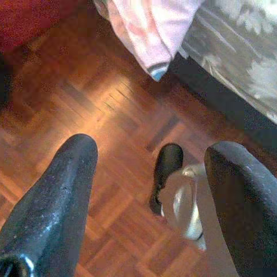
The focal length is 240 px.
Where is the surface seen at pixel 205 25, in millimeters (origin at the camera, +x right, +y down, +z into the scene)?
(88, -151, 310)

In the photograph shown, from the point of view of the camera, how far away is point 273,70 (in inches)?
11.90

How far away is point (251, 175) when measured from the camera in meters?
0.071

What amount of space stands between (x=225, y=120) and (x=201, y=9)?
40.1 centimetres

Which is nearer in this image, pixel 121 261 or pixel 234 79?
pixel 234 79

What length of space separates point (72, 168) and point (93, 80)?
23.86 inches

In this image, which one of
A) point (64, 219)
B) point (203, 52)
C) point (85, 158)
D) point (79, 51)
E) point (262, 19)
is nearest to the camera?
point (64, 219)

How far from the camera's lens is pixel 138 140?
2.146 ft

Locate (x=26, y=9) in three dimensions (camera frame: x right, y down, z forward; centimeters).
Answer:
(-26.4, -30.3, 53.8)

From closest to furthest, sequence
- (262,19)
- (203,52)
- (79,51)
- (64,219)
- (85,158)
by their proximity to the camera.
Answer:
(64,219) < (85,158) < (262,19) < (203,52) < (79,51)

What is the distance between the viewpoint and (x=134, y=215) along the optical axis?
25.66 inches

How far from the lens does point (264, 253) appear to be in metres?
0.062

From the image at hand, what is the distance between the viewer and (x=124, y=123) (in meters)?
0.648

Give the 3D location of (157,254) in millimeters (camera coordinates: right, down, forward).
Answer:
(53, 326, 652)

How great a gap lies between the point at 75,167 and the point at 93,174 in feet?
0.074

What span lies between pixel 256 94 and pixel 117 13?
9.51 inches

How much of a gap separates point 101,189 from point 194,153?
0.279m

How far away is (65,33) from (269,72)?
1.789ft

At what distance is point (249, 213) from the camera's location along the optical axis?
0.068 metres

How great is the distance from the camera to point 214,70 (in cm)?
38.2

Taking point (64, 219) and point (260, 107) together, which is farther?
point (260, 107)

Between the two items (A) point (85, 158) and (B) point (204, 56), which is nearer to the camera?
(A) point (85, 158)

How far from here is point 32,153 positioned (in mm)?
649
